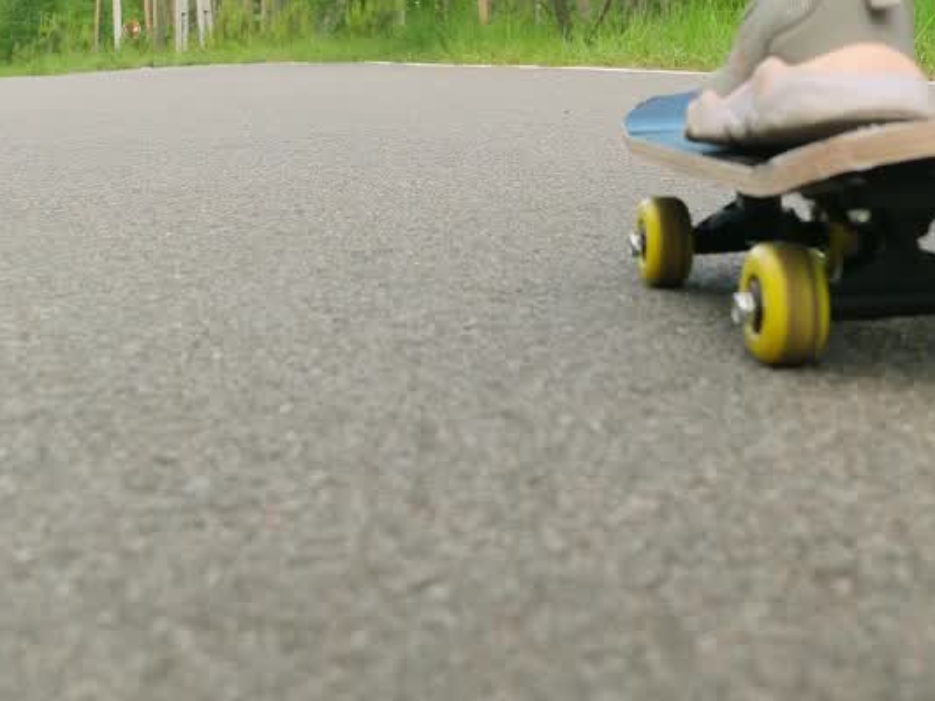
Can you tell how far the skateboard near (856, 224) is from the camera?
1) 244.3 cm 2) 53.9 cm 3) 89.2 cm 4) 147.6 cm
-> 3
Can you tell how far the beige sneaker near (816, 55) is from the camera?
1) 83.5 cm 2) 20.9 cm 3) 41.8 cm
-> 1
Can you tell how far the sneaker sole near (807, 104) is from the camera?
1) 82.5 cm 2) 170.9 cm
-> 1
Can you tell how far point (839, 25) is from the camera?
1) 83.7 cm 2) 181.0 cm
-> 1
Can you tell how far point (830, 53) is from the camera?
1) 50.8 cm 2) 83.2 cm
-> 2
What's the as-the-crow-flies distance from the beige sneaker near (816, 55) to the sneaker sole near (807, 104)?
1) 10.4 cm 2) 5.1 cm 3) 1.2 cm 4) 2.5 cm
-> 4
